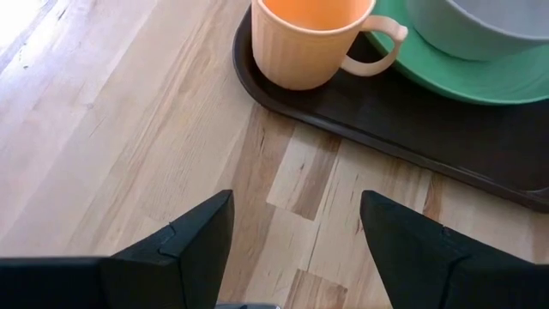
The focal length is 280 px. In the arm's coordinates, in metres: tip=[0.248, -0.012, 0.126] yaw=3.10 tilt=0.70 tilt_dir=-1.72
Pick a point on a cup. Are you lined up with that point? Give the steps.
Cup: at (305, 30)
Where the gripper would land if it went straight down: (276, 233)
Error right in the picture ~ 0.011 m
Error up in the picture ~ 0.117 m
Picture right, in the arm's axes = (cos(yaw), sin(yaw)) = (cos(3.10), sin(3.10)) = (-0.999, 0.042)
Picture up, in the arm's axes = (-sin(yaw), cos(yaw)) = (-0.042, -0.999)
Move = error right * picture right + error up * picture up = 0.011 * (-0.999, 0.042) + 0.117 * (-0.042, -0.999) = (-0.016, -0.116) m
Target = tip + move = (0.248, -0.012) + (-0.016, -0.116) = (0.232, -0.128) m
Length of the move = sqrt((-0.016)**2 + (-0.116)**2) = 0.117 m
Lined up (within 0.02 m)? 0.117 >= 0.02, so no
